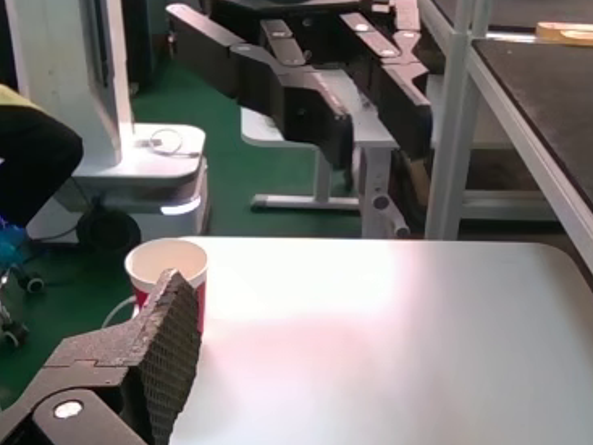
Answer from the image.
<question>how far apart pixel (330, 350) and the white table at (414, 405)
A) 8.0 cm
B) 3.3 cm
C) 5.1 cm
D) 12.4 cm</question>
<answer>D</answer>
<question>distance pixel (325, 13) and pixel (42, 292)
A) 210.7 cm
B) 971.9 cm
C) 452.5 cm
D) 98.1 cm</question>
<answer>A</answer>
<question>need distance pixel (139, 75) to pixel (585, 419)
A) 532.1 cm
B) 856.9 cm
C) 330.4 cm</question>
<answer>C</answer>
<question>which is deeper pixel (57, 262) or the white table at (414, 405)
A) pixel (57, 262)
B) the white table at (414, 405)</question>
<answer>A</answer>
